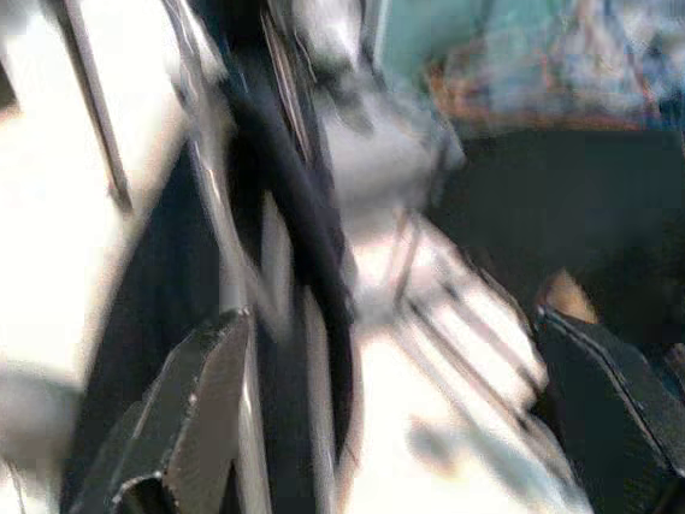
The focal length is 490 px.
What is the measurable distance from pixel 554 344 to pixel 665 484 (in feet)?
0.128

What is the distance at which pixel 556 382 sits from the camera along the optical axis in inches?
4.02

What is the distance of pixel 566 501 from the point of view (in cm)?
88.1

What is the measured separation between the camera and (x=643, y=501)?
7.0cm

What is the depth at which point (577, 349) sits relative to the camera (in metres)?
0.092

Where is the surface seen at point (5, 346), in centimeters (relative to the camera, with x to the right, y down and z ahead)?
(-61.9, 16.4, 89.7)

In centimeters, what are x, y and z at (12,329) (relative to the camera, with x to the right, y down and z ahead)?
(-62.2, 13.7, 92.2)

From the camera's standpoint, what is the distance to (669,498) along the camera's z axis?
0.065 m

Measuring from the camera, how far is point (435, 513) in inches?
33.38

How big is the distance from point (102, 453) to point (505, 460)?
993 millimetres

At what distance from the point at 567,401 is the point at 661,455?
0.028 meters

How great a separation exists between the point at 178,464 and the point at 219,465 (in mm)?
17

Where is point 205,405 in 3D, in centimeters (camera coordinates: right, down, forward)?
(-2.3, 2.5, 8.0)

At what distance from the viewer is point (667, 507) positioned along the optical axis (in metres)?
0.066

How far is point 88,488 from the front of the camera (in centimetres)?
6.6

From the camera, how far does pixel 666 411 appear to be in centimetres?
7.3
